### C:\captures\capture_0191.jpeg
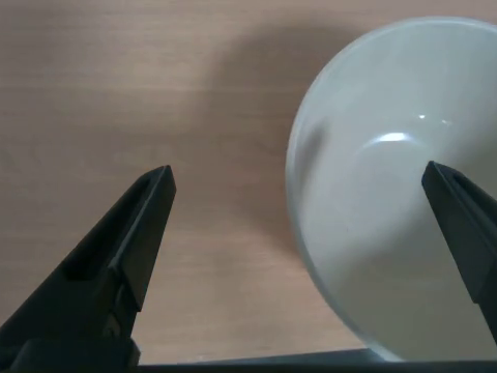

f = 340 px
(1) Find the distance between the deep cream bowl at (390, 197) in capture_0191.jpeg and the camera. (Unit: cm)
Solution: 18.5 cm
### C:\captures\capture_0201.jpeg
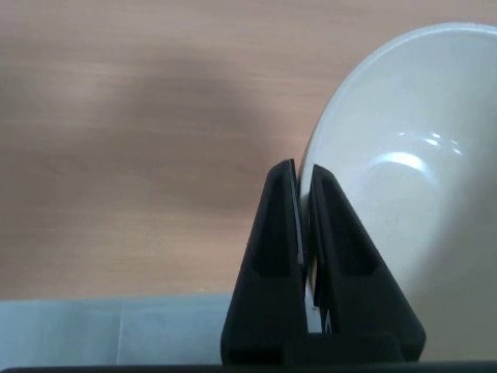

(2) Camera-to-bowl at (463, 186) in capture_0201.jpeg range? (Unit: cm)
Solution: 16.2 cm
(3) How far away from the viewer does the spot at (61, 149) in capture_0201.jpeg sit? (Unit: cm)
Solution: 31.6 cm
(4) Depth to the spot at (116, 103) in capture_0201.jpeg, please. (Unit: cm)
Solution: 33.7 cm
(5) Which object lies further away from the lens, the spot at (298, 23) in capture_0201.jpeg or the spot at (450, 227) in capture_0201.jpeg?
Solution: the spot at (298, 23) in capture_0201.jpeg
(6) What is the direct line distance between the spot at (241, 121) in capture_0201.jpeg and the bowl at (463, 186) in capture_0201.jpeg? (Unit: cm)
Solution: 22.8 cm
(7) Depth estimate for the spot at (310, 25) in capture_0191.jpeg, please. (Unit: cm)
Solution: 21.1 cm
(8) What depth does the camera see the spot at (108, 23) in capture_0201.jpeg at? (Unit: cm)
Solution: 35.7 cm
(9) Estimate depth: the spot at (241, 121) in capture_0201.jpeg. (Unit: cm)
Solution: 34.8 cm
